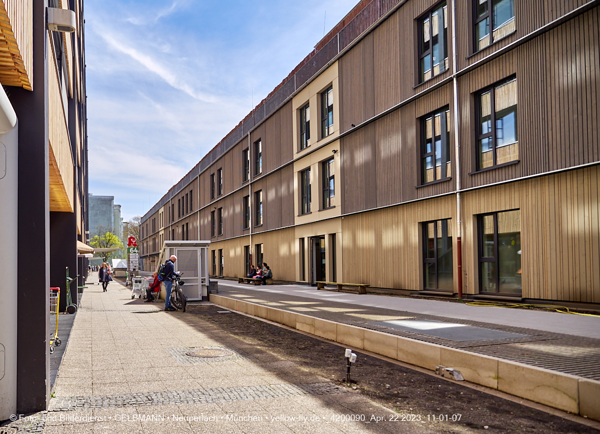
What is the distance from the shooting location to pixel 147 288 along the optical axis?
820 inches

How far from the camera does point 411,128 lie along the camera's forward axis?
58.0ft

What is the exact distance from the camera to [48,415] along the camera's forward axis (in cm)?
477

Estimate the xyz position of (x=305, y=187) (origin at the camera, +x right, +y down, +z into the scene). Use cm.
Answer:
(27, -161, 2747)

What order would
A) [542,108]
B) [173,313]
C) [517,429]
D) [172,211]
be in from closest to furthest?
[517,429] → [542,108] → [173,313] → [172,211]

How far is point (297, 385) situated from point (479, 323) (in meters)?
4.92

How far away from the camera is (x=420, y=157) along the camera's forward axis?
17344 mm

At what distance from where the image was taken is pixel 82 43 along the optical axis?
29.5m

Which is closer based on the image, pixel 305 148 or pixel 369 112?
pixel 369 112

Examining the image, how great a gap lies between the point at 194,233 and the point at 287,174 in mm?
26202

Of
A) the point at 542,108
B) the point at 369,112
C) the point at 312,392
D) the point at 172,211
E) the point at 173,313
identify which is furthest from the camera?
the point at 172,211

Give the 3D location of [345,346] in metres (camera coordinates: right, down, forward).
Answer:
(0.82, 2.32, 9.17)

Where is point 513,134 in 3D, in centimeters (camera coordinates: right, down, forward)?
(575, -222, 1376)

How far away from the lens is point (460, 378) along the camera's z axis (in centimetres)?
636

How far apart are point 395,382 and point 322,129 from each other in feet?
65.7

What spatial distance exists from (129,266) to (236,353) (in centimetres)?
3522

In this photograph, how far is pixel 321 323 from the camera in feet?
33.9

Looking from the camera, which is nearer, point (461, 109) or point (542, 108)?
point (542, 108)

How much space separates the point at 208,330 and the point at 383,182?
33.6 feet

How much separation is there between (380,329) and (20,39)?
687 centimetres

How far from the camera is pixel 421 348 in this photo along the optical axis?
7234 mm

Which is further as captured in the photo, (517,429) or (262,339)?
(262,339)

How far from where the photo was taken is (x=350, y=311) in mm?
12359
